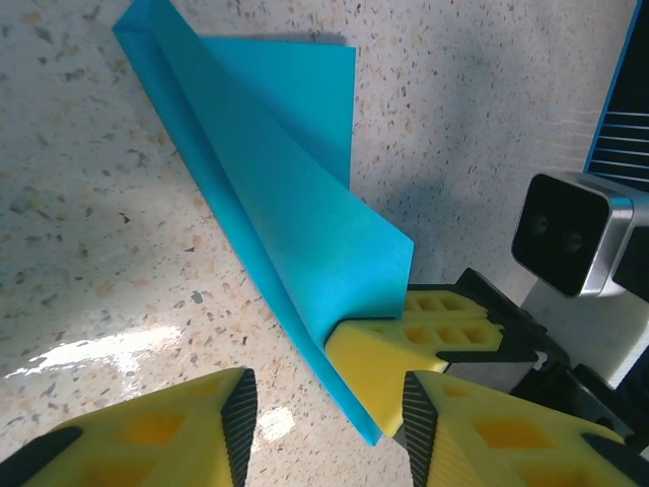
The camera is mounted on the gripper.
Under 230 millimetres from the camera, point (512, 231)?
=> No
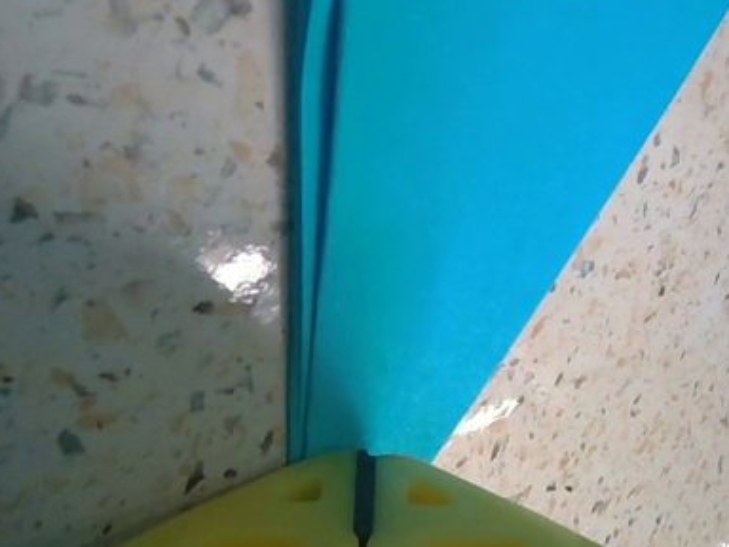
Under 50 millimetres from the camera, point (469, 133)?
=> No
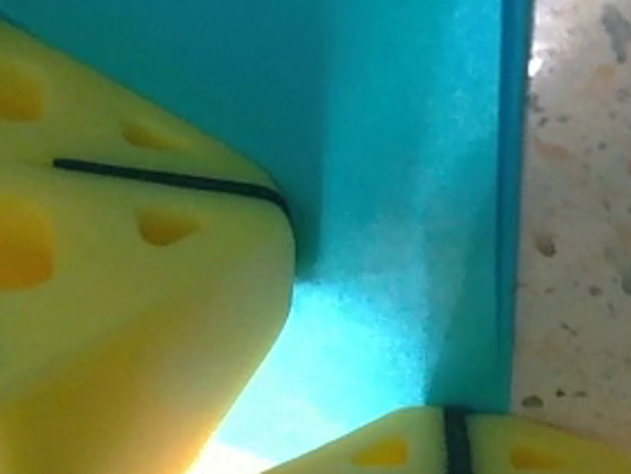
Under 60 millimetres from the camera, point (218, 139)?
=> No
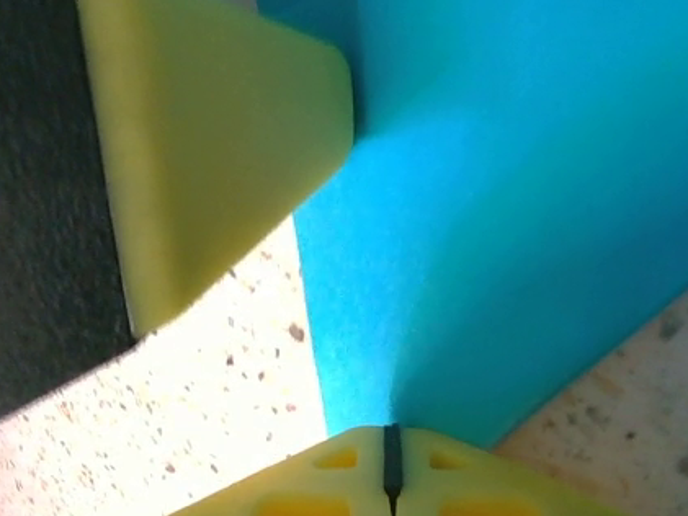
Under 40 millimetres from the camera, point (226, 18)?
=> No
